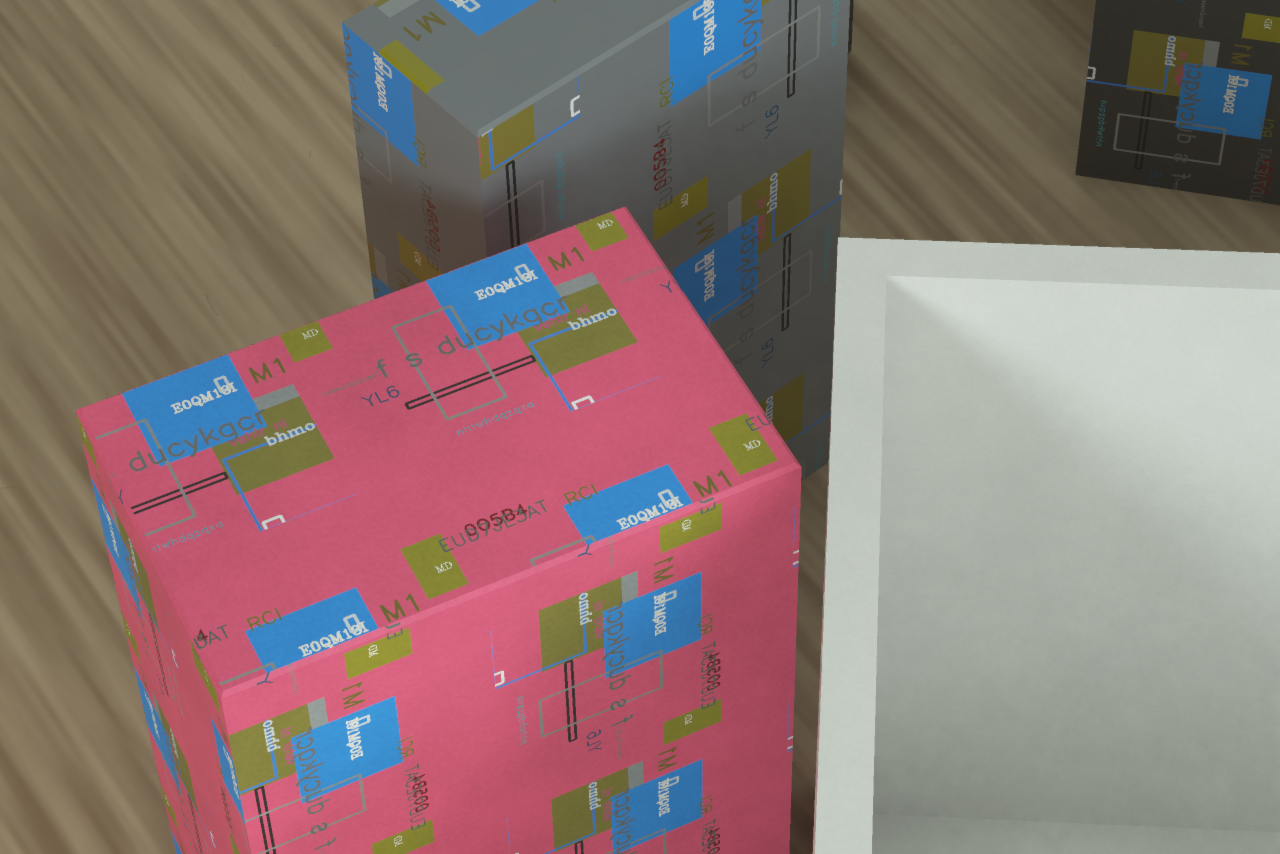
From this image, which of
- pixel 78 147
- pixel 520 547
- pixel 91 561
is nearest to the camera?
pixel 520 547

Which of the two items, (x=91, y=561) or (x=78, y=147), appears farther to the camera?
(x=78, y=147)

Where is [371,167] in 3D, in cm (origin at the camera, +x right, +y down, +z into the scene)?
(-5.1, -5.0, 64.7)

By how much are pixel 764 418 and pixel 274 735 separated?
3.81 inches

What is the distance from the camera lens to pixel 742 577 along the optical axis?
577mm

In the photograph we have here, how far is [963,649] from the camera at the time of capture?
25.95 inches

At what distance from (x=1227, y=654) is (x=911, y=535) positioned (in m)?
0.07

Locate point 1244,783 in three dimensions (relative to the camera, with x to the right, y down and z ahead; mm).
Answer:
(123, 72, 688)

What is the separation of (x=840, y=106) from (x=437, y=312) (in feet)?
0.43

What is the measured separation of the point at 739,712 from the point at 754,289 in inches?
4.81

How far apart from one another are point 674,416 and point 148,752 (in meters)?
0.20

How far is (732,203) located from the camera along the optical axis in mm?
674

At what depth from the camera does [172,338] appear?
0.80 meters

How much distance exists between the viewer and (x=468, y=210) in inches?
24.52

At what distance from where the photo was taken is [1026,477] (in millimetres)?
617

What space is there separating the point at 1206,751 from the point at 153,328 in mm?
272

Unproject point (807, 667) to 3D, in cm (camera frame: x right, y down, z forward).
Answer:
(3.6, 5.2, 73.4)

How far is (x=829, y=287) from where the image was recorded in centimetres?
72.1

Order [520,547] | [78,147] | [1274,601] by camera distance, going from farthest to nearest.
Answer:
[78,147] → [1274,601] → [520,547]

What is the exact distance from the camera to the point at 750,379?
0.72 m

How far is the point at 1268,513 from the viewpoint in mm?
620

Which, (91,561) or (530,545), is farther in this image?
(91,561)
